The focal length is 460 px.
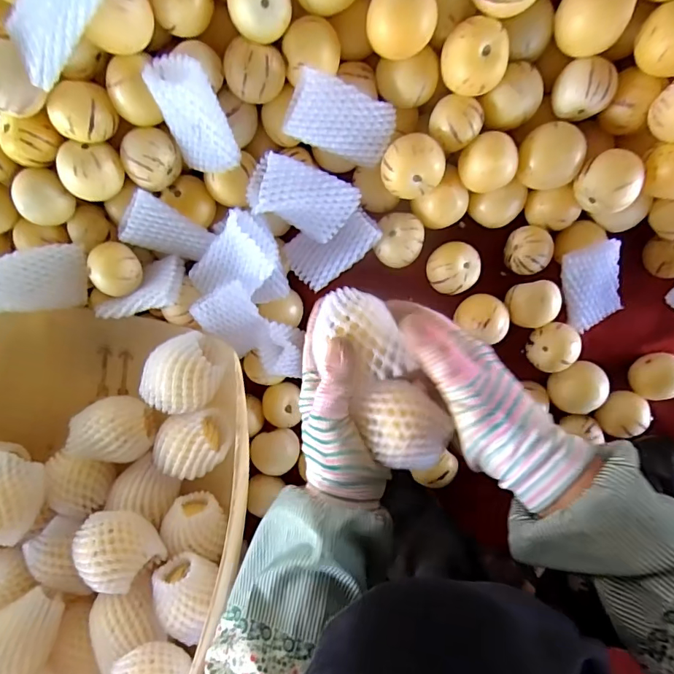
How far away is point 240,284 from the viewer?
42.4cm

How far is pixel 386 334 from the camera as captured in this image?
1.029 feet

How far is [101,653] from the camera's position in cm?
37.4

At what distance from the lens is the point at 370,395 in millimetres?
313

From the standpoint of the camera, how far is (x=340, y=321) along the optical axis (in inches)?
12.71

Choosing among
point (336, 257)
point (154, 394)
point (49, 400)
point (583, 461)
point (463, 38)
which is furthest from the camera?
point (49, 400)

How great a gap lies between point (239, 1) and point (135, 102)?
0.362ft

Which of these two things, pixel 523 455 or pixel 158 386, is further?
pixel 158 386

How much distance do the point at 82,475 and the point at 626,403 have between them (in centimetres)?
53.9

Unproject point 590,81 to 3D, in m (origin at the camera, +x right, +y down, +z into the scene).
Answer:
(0.196, -0.198, 0.379)

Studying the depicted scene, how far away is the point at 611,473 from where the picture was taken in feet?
0.861

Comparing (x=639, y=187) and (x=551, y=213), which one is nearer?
(x=639, y=187)

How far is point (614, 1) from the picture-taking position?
35.6 centimetres

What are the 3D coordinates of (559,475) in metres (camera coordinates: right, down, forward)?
(0.133, 0.084, 0.280)

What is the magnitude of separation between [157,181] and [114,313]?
12.6 cm

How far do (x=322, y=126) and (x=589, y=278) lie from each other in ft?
0.915

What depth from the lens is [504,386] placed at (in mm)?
297

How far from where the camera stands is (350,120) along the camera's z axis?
38.4 centimetres

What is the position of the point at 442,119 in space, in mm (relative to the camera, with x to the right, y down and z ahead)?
(86, -178, 394)

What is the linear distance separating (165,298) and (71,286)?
9.8 cm

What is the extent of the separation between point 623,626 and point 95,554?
0.383 meters

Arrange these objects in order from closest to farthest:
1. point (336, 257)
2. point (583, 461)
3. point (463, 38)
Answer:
1. point (583, 461)
2. point (463, 38)
3. point (336, 257)

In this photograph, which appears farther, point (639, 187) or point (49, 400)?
point (49, 400)
